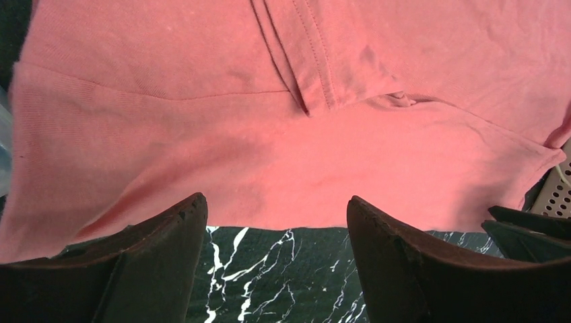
[request] Estimate how far from the lens the pink lattice basket seen at (557, 192) is. Round it. Tell me briefly.
[reply] I'd say 0.48 metres.
[request] In this image, is the point at (531, 151) over 0.7 metres away from the camera? True or false?
[reply] false
[request] Which is farther from the spot the photo was taken from, the point at (455, 87) or the point at (382, 50)? Tell me briefly.
[reply] The point at (455, 87) is more distant.
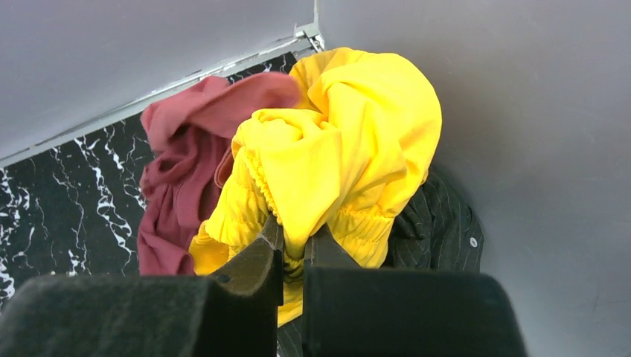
[request] Estimate how far from the lens the point at (598, 178) is. Round it. Tell me briefly.
[reply] I'd say 0.25 metres.
[request] In this image, is the point at (487, 121) over 0.2 metres away from the camera? True or false?
[reply] true
[request] Which is farther from the spot the photo was taken from, the point at (327, 43) or the yellow garment seen at (350, 141)? Tell me briefly.
[reply] The point at (327, 43) is more distant.
